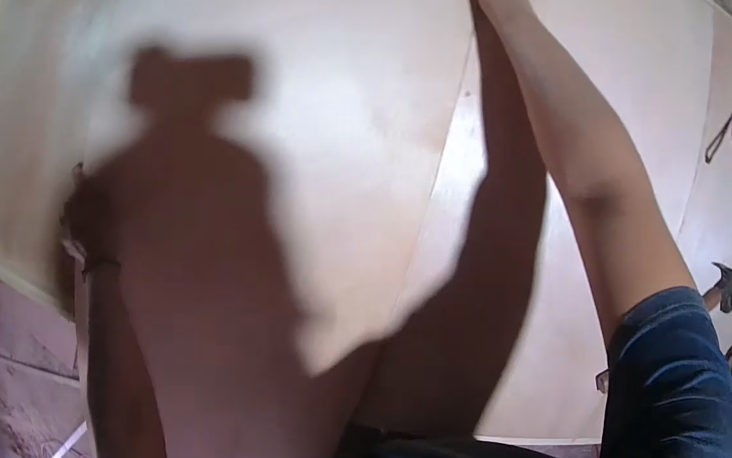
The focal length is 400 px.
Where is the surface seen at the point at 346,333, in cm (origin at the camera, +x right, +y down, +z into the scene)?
(-2.3, 13.5, 50.1)

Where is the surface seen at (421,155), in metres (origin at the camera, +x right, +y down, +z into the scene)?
(0.065, -0.084, 0.456)

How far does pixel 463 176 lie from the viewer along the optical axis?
461 mm

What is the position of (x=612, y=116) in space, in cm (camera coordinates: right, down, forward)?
(22.1, -9.1, 29.3)

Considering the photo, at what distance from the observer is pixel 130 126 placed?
437 millimetres

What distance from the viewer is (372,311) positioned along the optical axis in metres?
0.50

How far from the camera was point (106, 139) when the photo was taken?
438 mm

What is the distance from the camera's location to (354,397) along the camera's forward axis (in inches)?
21.03

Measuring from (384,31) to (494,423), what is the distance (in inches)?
22.80

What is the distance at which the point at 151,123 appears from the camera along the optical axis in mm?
442

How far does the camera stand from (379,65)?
1.420 ft

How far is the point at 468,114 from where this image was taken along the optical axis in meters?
0.45

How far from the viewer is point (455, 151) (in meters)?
0.45
